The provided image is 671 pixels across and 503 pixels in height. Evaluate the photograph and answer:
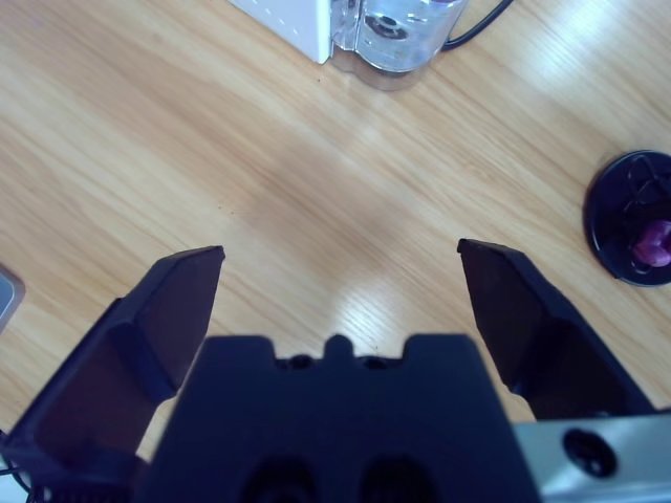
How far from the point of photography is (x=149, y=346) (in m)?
0.077

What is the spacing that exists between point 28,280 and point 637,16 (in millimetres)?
543

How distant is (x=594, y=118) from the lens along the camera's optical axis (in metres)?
0.249

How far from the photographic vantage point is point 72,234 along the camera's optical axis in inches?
9.16

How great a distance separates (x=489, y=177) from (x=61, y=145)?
0.331 meters

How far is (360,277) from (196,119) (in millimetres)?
173

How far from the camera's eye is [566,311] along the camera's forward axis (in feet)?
0.247

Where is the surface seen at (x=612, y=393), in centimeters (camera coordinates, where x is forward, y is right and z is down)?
(6.1, 5.4, 2.6)

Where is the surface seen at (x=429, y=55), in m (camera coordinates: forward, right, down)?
(0.211, 0.059, -0.144)

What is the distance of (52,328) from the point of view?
232mm

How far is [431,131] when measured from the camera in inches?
9.62

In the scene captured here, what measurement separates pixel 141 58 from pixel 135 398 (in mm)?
268

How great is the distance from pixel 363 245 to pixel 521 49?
20.3 cm

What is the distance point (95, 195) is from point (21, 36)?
149 mm

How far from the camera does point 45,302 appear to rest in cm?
23.2

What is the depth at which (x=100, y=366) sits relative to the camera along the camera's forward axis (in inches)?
2.61

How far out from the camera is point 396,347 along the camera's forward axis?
245mm

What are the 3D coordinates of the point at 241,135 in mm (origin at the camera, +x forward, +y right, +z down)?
(238, -78, -99)
